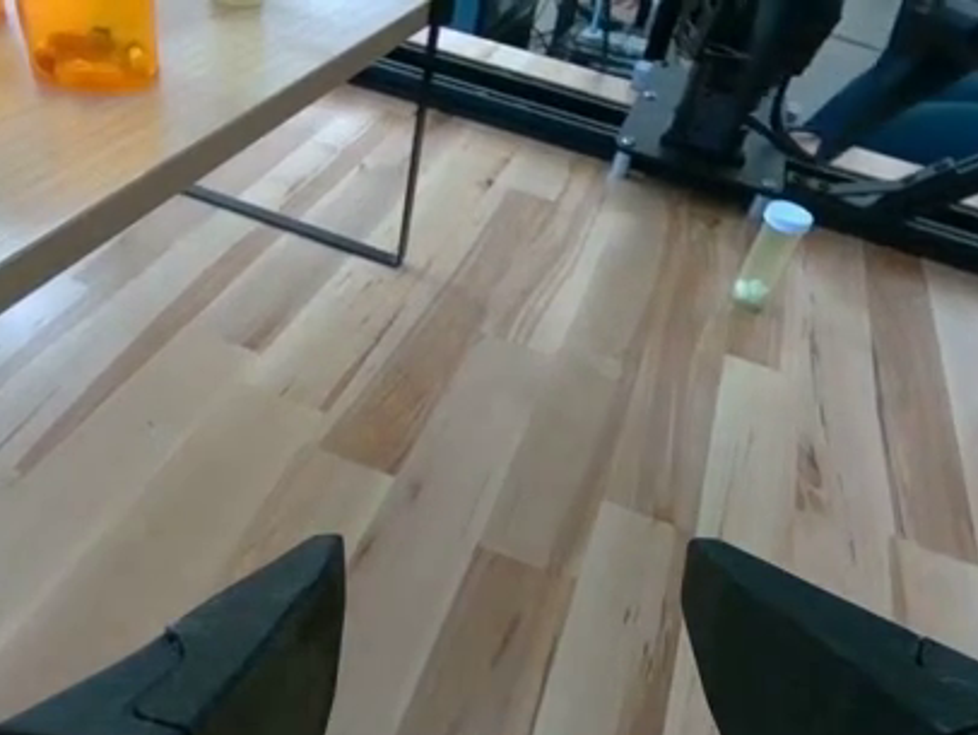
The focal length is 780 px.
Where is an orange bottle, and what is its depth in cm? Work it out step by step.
Position in the image: (92, 37)
Edges: (27, 45), (155, 45)
Size in pixels = 155 - 27 = 128 px
Real size ~ 3.7 cm
Distance = focal length * real size / size in pixels = 780 * 3.7 / 128 = 22.5 cm
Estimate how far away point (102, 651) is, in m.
0.269
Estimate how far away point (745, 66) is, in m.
0.547
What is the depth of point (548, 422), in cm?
38.8
